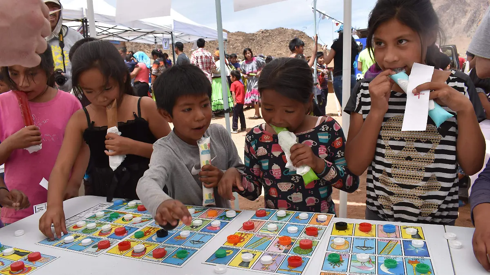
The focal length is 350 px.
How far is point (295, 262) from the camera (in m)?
0.98
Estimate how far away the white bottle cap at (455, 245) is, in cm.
103.8
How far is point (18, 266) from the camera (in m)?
1.08
